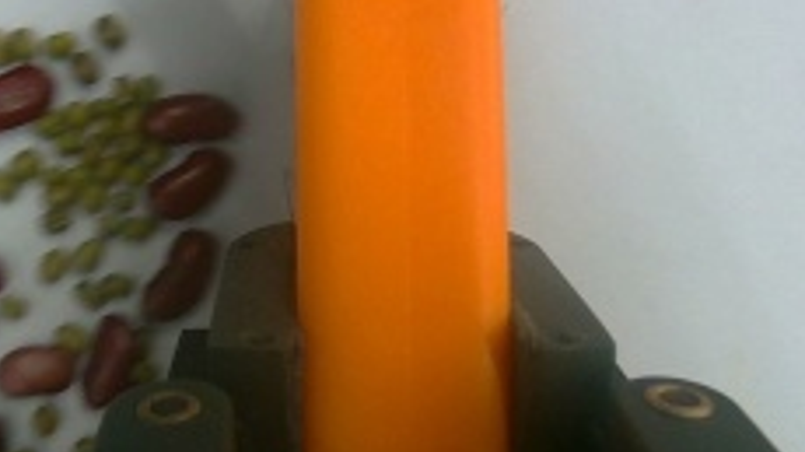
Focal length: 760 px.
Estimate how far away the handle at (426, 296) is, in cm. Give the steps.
Actual size ≈ 1.9 cm
Edge pixels: (300, 299), (510, 295)
Size in the image = √((510 − 300)² + (299 − 295)²) = 210 px
Depth = focal length × actual size / size in the image = 760 × 1.9 / 210 = 6.9 cm
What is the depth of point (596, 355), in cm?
6.7
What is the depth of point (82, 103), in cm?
12.8
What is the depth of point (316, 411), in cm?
6.8
